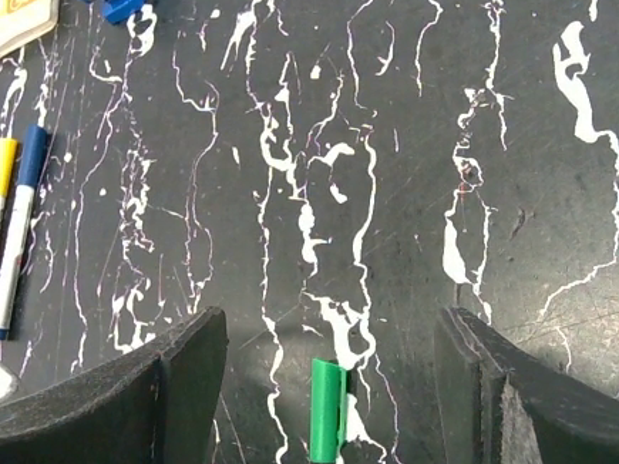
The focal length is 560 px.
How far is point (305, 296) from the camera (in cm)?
25.6
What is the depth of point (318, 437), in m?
0.228
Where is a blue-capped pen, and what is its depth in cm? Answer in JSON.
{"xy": [37, 138], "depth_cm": 36.9}
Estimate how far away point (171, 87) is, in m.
0.329
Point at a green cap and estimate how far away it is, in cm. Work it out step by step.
Pixel: (327, 377)
Endpoints: (326, 463), (330, 363)
Size in pixels = √((330 - 326)² + (463 - 363)²) = 100 px
Physical size ≈ 4.0 cm
Distance = focal length × physical size / size in pixels = 560 × 4.0 / 100 = 22.4 cm
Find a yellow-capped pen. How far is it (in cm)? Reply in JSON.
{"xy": [3, 150], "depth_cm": 38.4}
